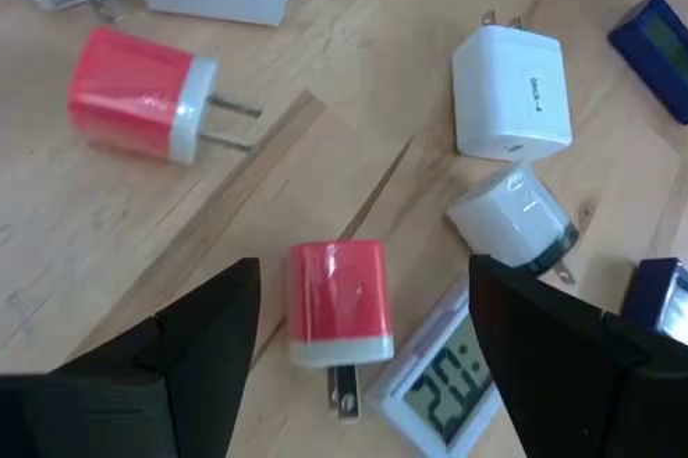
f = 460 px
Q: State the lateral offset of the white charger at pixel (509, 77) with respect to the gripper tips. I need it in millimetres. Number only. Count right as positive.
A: 54
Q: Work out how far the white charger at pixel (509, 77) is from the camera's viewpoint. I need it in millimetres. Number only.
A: 166
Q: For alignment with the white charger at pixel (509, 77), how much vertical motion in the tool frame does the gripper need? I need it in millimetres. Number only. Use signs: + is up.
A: 41
